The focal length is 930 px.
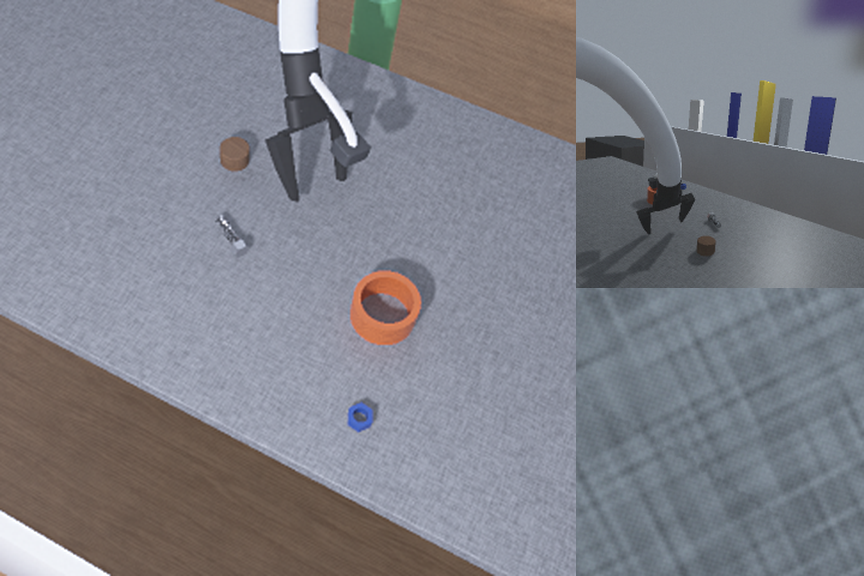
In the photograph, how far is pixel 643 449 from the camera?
0.128 metres

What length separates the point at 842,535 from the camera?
0.435 ft

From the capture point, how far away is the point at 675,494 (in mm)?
129

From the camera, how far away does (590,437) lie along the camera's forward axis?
12.7 cm
